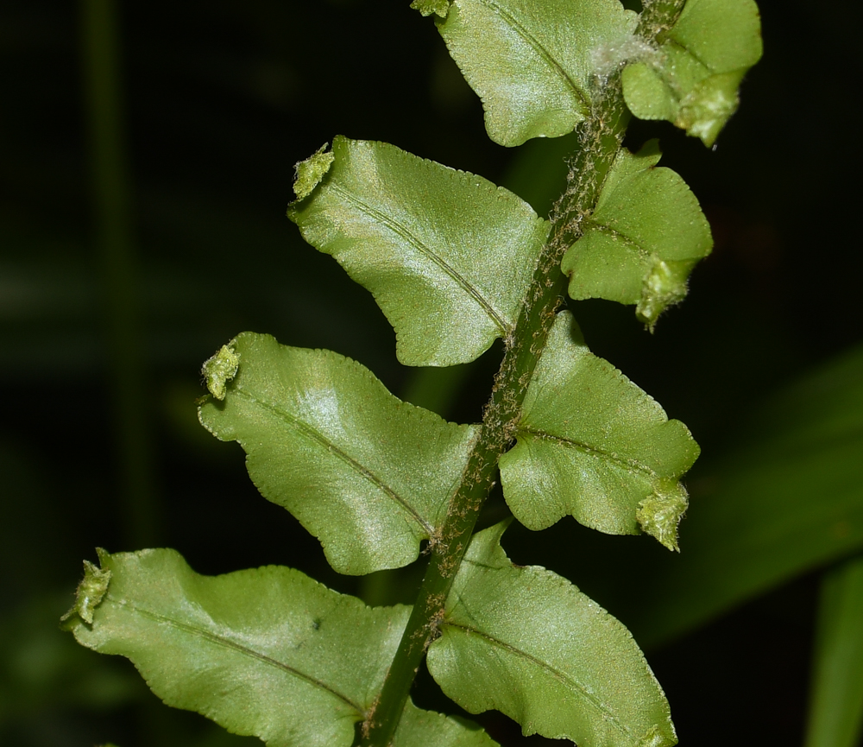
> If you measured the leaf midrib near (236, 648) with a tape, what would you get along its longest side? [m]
~0.023 meters
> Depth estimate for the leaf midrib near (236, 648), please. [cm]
~12.1 centimeters
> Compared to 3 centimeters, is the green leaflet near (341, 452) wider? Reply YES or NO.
NO
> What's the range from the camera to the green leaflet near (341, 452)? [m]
~0.120 meters
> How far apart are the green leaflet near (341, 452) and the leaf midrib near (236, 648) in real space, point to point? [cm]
~1.8 centimeters
